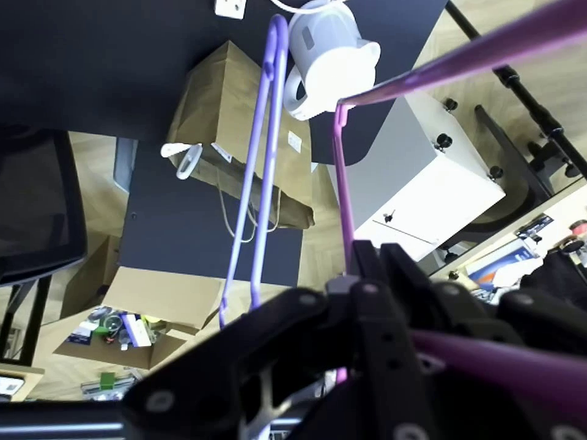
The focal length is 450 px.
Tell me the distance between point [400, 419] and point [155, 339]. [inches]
~104.6 in.

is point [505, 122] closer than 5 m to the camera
Yep.

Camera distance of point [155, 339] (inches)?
~99.4 in.

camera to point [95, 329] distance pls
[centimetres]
~243.4 cm.

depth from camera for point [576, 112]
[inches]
~86.2 in.

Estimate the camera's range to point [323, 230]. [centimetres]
~255.2 cm.

